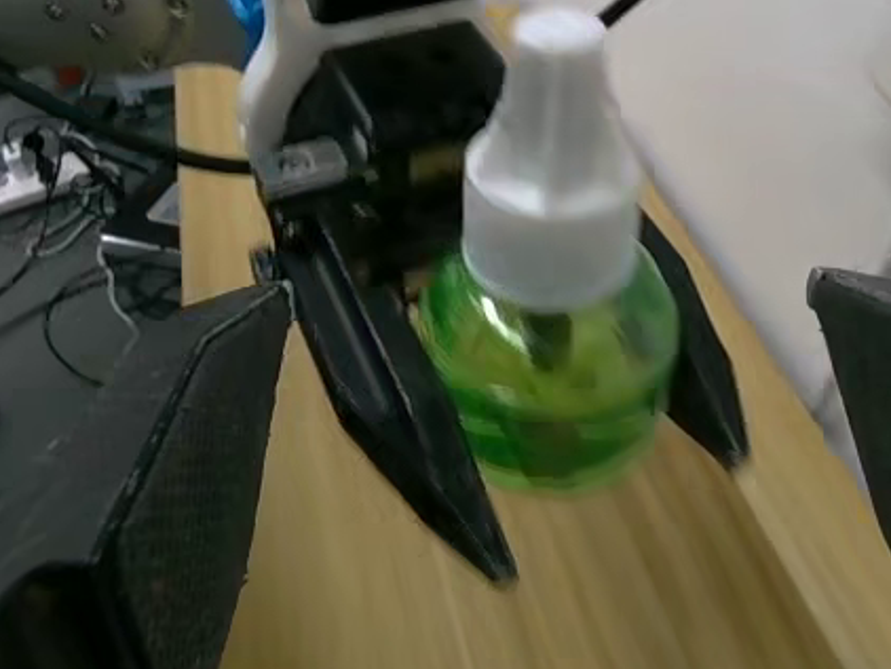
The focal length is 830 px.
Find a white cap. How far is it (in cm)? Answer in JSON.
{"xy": [554, 171], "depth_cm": 11.1}
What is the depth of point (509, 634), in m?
0.313
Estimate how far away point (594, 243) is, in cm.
11.7
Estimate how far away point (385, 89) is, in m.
0.170
